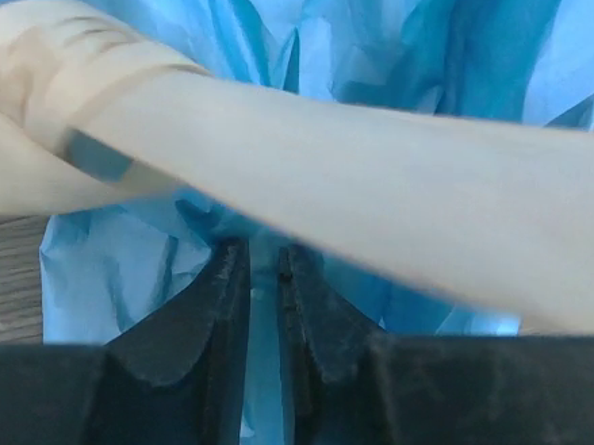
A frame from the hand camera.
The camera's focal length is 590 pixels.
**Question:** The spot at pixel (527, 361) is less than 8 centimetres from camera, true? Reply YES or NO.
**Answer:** YES

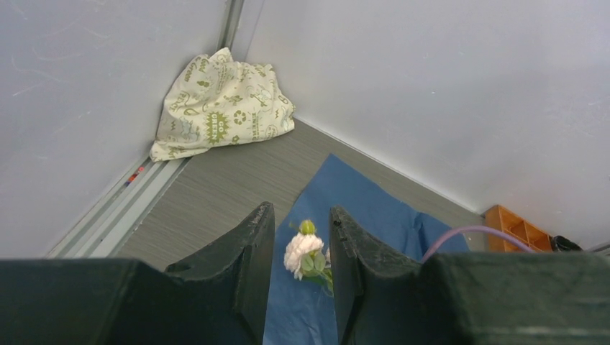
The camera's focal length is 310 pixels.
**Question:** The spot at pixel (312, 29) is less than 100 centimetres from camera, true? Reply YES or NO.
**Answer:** YES

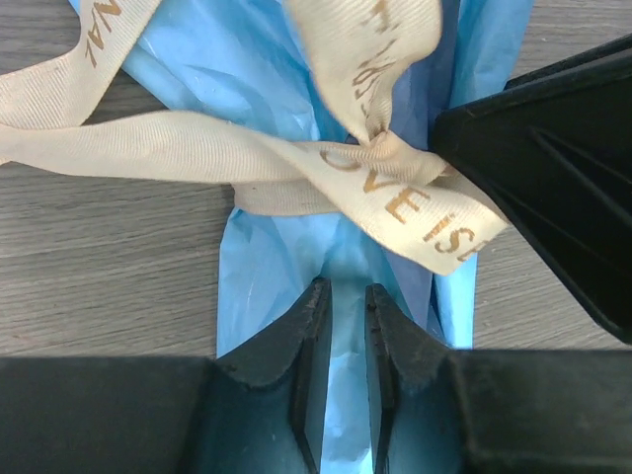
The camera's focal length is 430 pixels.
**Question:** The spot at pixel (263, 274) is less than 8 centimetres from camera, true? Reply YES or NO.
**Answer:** NO

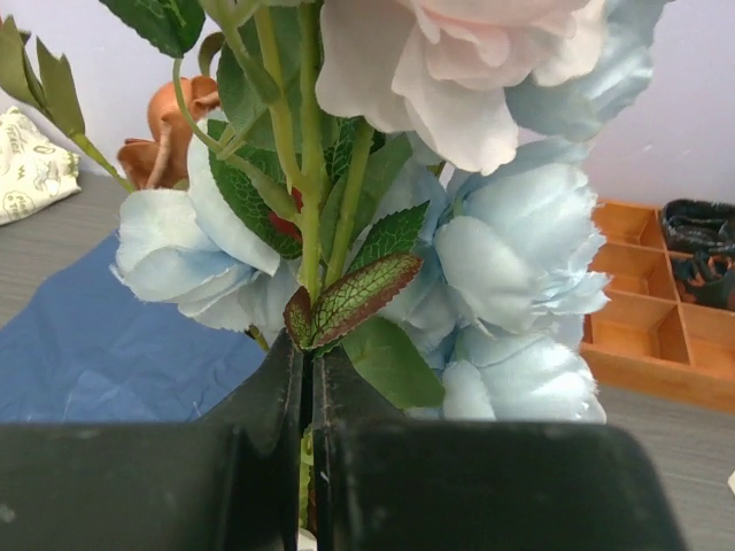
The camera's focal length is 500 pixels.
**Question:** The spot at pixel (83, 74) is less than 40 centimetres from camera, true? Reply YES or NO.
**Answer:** NO

